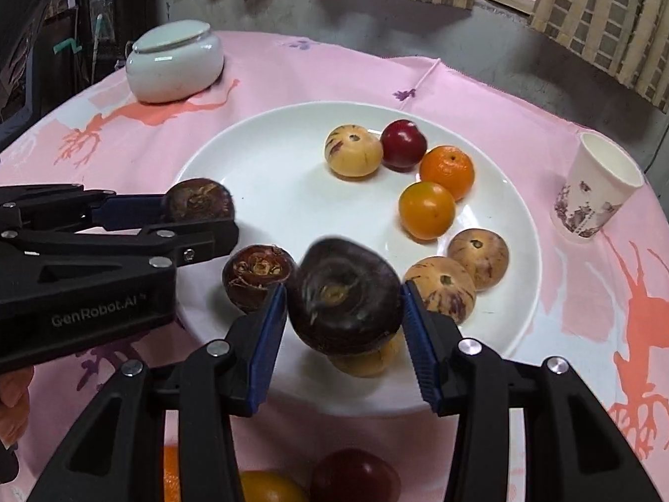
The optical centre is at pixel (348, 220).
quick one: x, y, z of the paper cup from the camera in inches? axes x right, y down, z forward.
[7.9, -1.0, 6.9]

